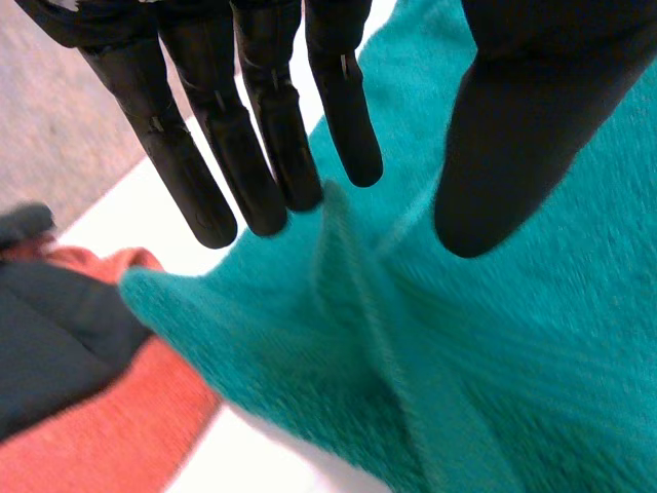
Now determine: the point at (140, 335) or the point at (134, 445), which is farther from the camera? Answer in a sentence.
From the camera's viewpoint, the farther of the point at (140, 335) and the point at (134, 445) is the point at (140, 335).
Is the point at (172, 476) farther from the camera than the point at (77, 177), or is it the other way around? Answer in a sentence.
Seen from the camera, of the point at (172, 476) and the point at (77, 177) the further one is the point at (77, 177).
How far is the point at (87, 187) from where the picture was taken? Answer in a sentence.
The point at (87, 187) is at a depth of 555mm.
